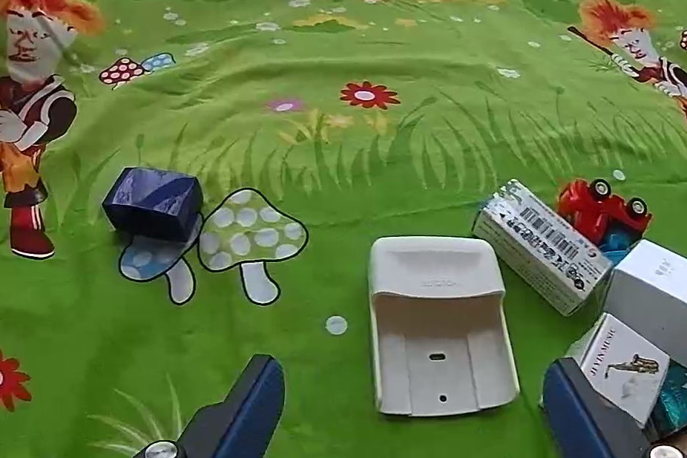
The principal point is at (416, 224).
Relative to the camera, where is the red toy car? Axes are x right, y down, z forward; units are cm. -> [10.0, -2.0, 24.9]
